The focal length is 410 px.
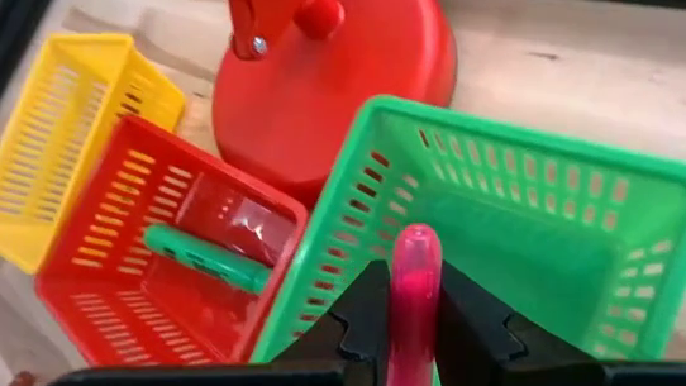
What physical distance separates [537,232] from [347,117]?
0.101 metres

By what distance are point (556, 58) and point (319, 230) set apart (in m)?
0.135

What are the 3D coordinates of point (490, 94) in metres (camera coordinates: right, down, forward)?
(0.072, -0.048, 0.194)

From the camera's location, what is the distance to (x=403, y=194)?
0.185m

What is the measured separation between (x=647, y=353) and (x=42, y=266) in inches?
11.15

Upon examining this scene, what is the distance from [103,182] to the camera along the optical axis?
245mm

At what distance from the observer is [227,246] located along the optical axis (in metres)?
0.247

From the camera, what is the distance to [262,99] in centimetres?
23.4

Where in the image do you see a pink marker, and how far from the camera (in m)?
[411,281], 0.089 m

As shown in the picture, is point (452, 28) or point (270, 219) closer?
point (452, 28)

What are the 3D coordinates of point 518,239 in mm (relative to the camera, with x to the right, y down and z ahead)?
(74, 20, 167)

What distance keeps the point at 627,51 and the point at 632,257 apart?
0.303 ft

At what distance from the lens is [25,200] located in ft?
1.062

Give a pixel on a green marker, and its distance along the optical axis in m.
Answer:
(206, 258), 0.231 m

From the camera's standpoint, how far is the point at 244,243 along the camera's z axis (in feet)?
0.793

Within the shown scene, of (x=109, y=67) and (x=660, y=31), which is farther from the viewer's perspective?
(x=109, y=67)

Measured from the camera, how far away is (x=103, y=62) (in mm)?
316

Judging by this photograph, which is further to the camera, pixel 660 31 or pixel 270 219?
pixel 270 219

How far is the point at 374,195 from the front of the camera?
17.2cm
